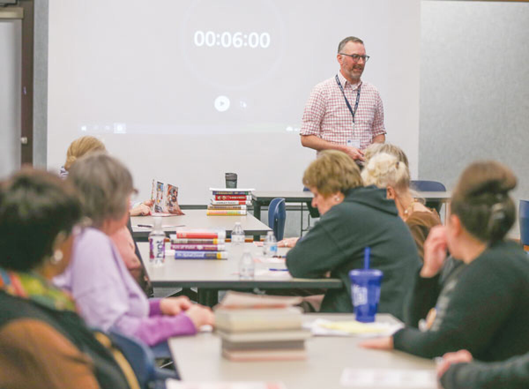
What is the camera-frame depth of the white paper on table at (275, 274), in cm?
587.1
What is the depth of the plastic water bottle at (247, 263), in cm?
566.8
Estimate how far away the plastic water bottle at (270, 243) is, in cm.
693.4
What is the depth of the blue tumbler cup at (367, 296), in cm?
426.2
